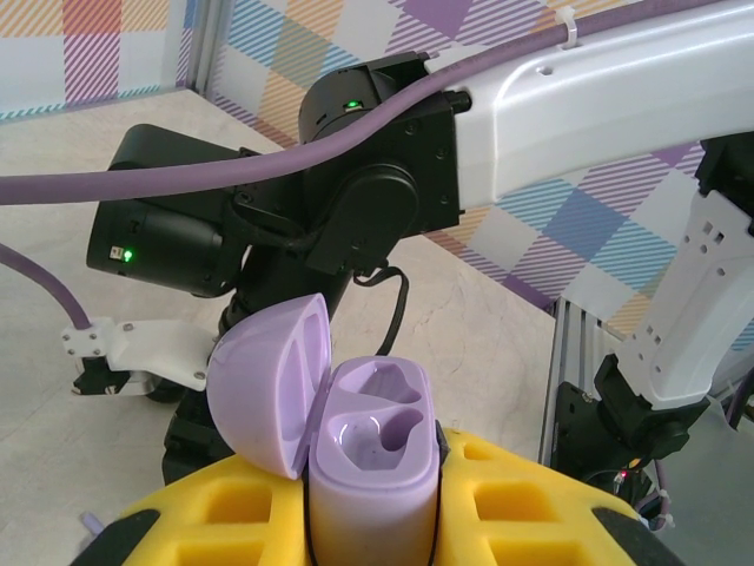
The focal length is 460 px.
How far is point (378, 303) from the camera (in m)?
0.567
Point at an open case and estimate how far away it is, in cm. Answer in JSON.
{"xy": [371, 473], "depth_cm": 6.5}
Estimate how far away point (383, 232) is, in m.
0.193
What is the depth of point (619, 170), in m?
0.651
